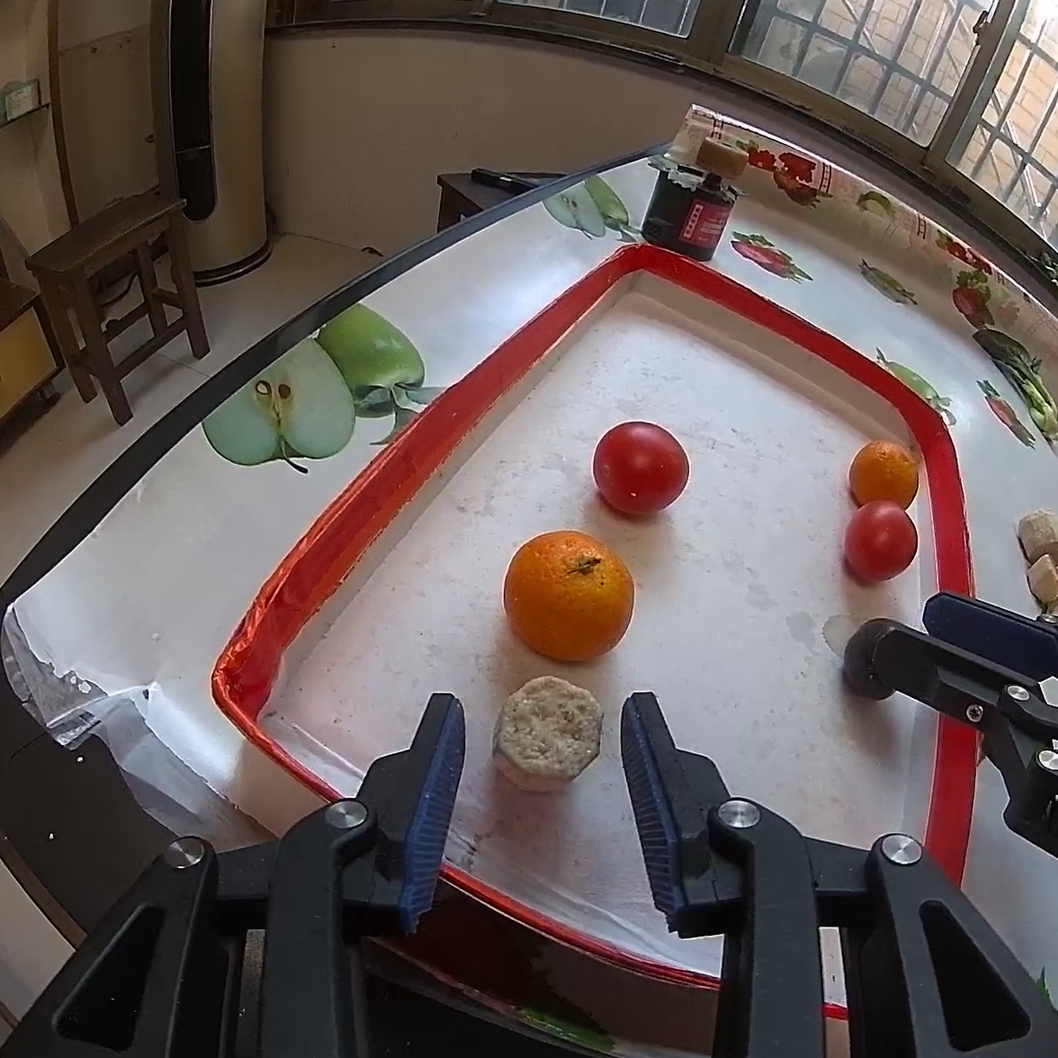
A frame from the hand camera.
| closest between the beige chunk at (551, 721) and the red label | beige chunk |
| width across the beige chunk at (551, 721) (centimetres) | 2.3 |
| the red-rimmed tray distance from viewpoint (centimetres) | 25.0 |
